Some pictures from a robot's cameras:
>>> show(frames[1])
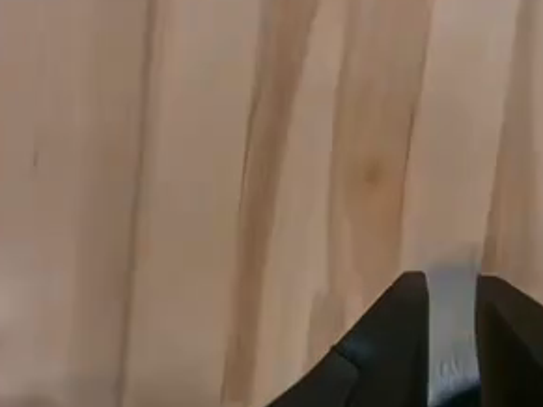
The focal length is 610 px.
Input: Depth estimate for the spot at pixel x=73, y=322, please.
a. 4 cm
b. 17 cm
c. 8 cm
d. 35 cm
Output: d. 35 cm
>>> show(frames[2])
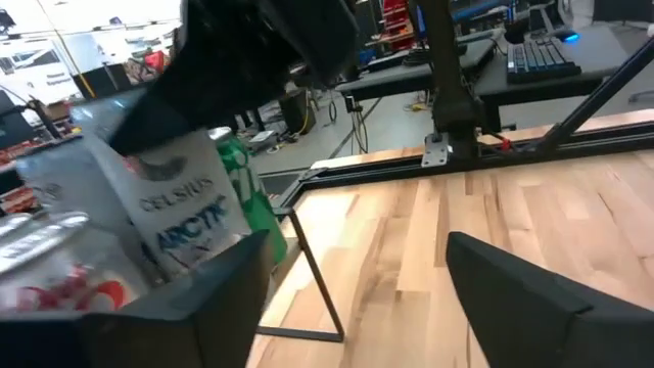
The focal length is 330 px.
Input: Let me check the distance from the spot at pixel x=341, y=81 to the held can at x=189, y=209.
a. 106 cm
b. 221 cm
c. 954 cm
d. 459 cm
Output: a. 106 cm
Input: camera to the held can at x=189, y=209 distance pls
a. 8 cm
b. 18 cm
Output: b. 18 cm
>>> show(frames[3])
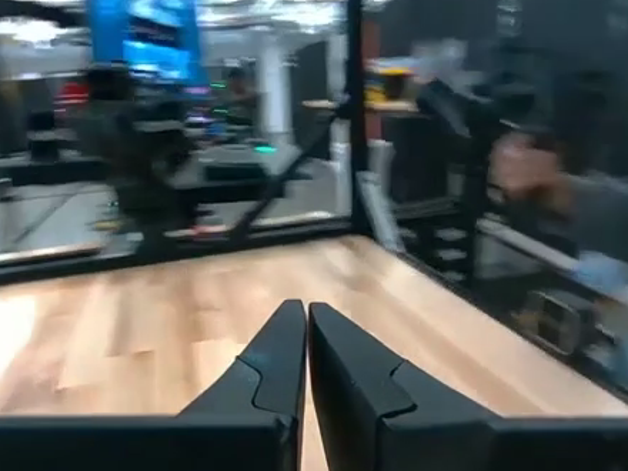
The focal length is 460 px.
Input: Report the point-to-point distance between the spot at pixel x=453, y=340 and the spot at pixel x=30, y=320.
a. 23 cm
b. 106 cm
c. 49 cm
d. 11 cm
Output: c. 49 cm
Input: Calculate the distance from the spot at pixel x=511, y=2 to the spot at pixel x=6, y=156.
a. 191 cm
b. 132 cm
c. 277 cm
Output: c. 277 cm
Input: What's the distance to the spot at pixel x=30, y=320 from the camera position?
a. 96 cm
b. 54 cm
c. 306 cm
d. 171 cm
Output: b. 54 cm
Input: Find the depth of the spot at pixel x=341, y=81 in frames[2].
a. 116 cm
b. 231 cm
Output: a. 116 cm
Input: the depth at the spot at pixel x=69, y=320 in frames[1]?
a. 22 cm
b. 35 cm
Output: b. 35 cm
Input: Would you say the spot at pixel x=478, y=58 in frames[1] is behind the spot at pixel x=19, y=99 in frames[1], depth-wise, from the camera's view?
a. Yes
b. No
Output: b. No
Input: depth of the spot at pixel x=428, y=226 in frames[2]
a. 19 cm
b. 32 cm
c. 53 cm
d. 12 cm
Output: c. 53 cm
